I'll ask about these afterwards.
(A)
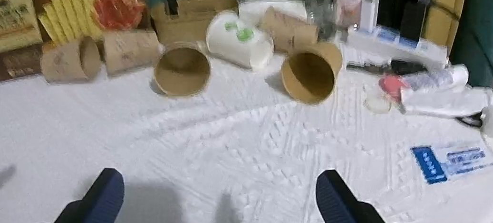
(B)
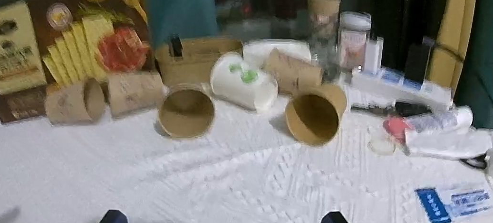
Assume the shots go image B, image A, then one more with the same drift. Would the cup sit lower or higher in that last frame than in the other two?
higher

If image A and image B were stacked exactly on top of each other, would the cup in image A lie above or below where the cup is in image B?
above

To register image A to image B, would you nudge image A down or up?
down

